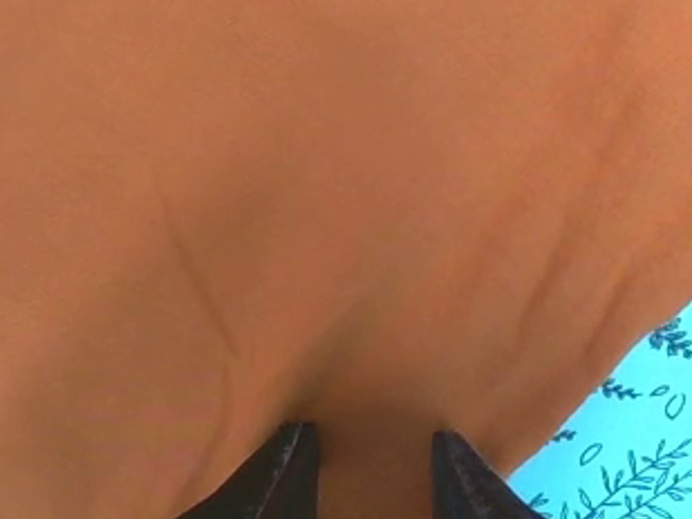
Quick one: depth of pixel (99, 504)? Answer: The camera's distance to pixel (99, 504) comes out to 152 mm.
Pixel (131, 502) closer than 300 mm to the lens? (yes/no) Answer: yes
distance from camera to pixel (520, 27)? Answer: Pixel (520, 27) is at a depth of 125 mm.
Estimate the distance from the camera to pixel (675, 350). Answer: Pixel (675, 350) has a depth from the camera of 145 mm.
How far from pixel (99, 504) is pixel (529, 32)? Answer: The distance separating pixel (529, 32) and pixel (99, 504) is roughly 105 mm.
